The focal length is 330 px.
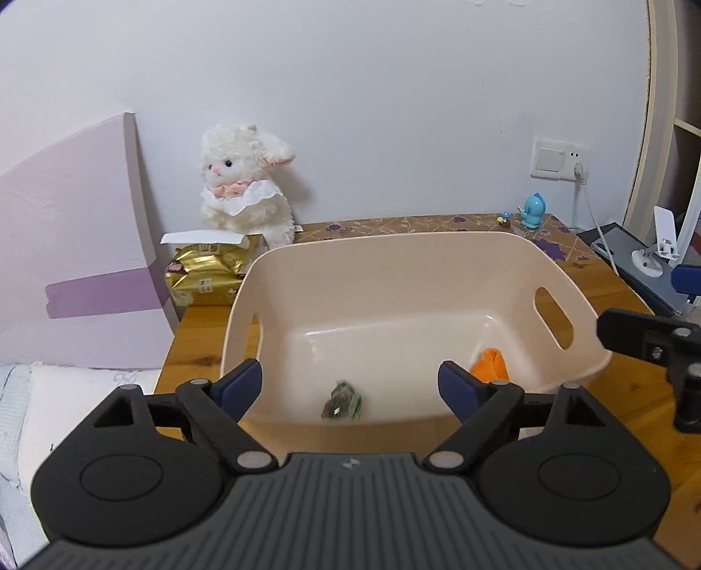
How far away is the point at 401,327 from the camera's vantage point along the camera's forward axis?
37.4 cm

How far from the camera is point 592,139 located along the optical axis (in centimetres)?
53.5

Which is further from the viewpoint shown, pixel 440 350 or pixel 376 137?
pixel 376 137

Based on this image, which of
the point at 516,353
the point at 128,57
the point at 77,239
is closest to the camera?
the point at 516,353

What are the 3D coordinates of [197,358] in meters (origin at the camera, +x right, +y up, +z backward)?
(-0.183, -0.088, -0.352)

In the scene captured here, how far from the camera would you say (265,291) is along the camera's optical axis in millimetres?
311

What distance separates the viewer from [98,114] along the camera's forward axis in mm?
412

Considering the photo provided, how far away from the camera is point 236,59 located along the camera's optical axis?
0.417 meters

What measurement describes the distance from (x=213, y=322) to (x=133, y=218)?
26.8cm

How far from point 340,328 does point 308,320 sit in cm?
3.8

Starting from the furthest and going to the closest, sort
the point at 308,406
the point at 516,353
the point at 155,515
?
1. the point at 516,353
2. the point at 308,406
3. the point at 155,515

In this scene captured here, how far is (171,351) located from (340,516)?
39.0 cm

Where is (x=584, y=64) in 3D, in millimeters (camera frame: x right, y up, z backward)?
(487, 460, -431)

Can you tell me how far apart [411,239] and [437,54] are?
0.372m

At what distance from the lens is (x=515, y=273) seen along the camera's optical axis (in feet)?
1.086

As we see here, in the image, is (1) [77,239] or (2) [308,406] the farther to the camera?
(1) [77,239]

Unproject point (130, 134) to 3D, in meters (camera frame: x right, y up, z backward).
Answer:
(-0.390, 0.264, -0.433)

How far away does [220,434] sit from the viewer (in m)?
0.066

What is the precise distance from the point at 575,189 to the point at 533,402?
749 millimetres

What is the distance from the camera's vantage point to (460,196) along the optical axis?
0.606 m

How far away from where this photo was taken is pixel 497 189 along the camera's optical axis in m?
0.602

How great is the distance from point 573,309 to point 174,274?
1.553 ft

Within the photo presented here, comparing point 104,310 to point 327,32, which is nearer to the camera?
point 327,32
